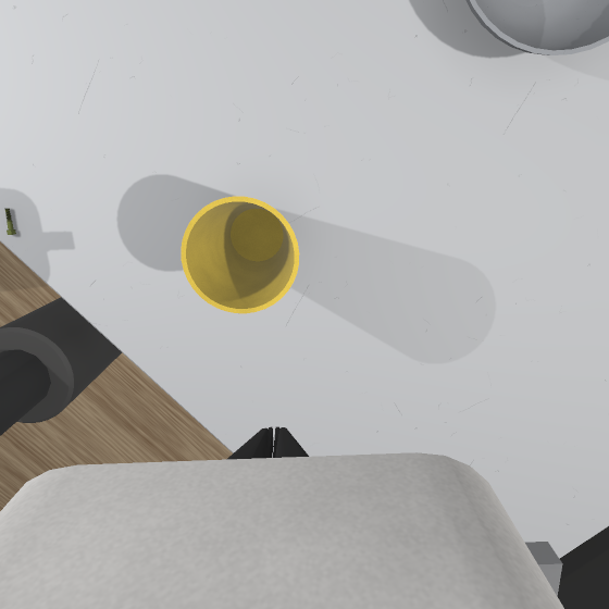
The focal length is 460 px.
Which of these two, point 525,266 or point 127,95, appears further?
point 525,266

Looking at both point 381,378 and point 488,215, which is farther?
point 381,378

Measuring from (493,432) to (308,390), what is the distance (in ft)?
0.591

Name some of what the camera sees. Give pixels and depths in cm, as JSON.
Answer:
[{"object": "cup", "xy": [239, 255], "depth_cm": 37.9}, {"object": "bolt", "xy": [10, 223], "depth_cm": 37.1}]

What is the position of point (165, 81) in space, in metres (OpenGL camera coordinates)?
(-0.106, 0.171, -0.348)

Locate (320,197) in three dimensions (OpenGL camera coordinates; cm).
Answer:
(1.3, 8.7, -37.2)

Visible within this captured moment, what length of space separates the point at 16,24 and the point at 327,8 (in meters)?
0.230

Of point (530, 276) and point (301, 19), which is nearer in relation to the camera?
point (301, 19)

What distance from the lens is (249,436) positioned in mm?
430

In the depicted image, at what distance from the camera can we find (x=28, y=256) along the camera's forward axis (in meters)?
0.383

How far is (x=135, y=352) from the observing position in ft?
1.335

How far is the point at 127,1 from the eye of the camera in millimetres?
334

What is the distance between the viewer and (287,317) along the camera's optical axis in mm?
399

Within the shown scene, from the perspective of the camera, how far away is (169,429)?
48.21 inches

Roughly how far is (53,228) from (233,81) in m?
0.190

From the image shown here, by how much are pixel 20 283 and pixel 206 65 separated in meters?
0.997

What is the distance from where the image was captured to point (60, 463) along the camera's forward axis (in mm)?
1250

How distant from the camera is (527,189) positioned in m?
0.372
